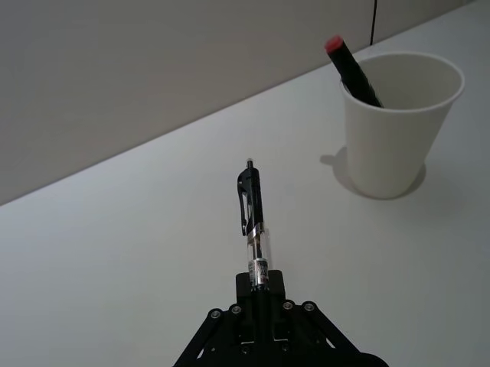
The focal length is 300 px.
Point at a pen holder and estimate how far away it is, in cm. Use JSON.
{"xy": [399, 121], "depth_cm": 24.3}
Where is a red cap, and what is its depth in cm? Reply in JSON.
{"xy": [334, 43], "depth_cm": 25.6}
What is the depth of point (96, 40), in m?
0.341
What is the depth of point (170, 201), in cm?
35.5
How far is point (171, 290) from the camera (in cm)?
29.0
